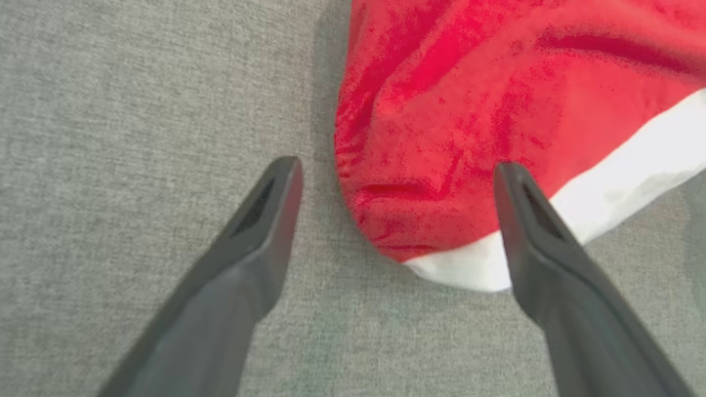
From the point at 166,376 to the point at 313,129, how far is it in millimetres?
103

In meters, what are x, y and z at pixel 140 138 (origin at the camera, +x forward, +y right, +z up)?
(0.133, -0.058, 0.017)

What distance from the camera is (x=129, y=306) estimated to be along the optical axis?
0.416 ft

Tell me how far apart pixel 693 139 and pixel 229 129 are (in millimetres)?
149

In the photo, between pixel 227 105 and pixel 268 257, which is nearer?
pixel 268 257

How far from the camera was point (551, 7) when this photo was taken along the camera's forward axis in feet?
0.43

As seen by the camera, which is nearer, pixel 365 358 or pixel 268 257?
pixel 268 257

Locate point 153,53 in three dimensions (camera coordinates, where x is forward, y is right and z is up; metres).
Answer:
(0.138, -0.058, 0.043)

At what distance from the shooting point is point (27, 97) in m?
0.12

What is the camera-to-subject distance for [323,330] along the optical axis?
14.9 centimetres

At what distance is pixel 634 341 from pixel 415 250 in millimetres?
72

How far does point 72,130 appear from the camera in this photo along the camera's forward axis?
0.13 metres

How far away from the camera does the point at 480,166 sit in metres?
0.13

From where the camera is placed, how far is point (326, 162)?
0.16 meters

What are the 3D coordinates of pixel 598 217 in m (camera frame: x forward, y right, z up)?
(0.139, 0.073, -0.006)

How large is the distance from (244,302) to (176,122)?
0.254 ft

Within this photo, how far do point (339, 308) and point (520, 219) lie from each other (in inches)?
3.20

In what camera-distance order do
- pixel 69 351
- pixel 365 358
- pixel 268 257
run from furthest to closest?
pixel 365 358, pixel 69 351, pixel 268 257

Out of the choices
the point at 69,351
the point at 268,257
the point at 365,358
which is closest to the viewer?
the point at 268,257

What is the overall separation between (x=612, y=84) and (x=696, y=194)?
0.18 metres

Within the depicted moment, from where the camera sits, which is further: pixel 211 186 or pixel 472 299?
pixel 472 299

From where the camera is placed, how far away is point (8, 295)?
0.12 m

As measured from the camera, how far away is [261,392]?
0.459ft
